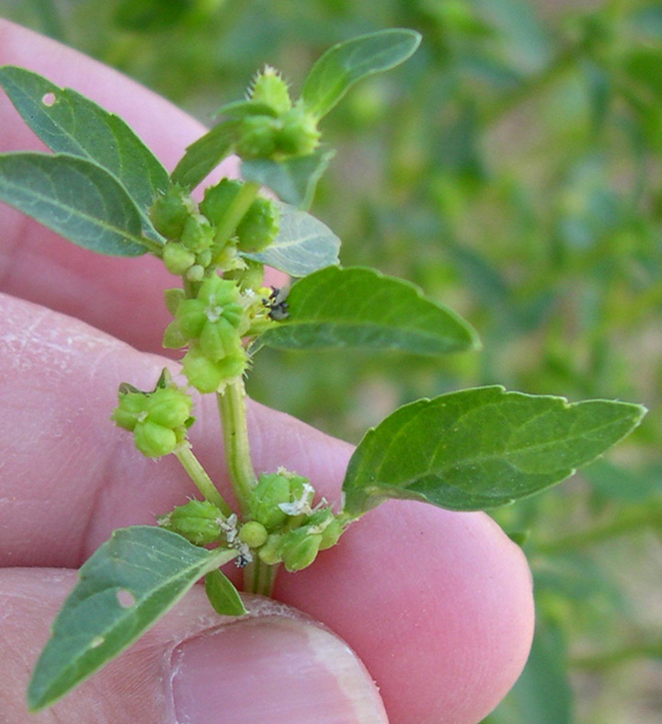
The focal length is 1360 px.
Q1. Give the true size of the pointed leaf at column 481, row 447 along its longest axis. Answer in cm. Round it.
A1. 2 centimetres

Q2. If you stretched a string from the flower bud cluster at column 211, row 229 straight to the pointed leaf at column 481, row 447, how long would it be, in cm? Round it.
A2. 2 centimetres

